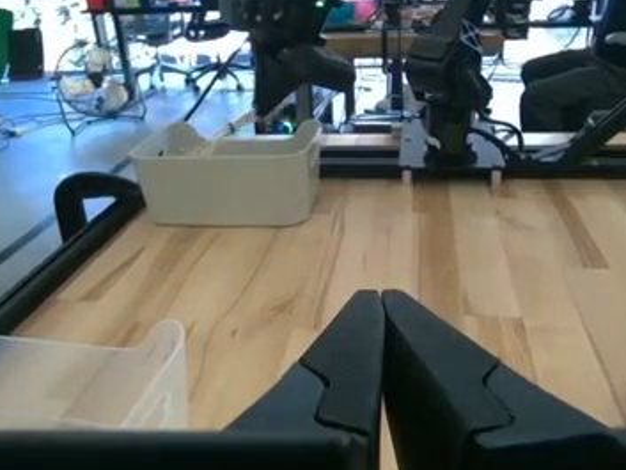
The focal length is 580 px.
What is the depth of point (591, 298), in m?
0.47
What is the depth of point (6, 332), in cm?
45.7
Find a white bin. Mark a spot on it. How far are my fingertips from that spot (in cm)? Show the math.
Where the fingertips would meet: at (383, 321), depth ≈ 11.0 cm
White bin: at (249, 185), depth ≈ 59.7 cm
Forward = object depth − fingertip depth = 59.7 − 11.0 = 48.7 cm
Right of the fingertips ≈ -9.4 cm
Down from the fingertips ≈ -5.6 cm
Straight-line distance = √(forward² + right² + down²) = √(48.7² + (-9.4)² + (-5.6)²) = 49.9 cm
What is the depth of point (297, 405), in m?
0.06
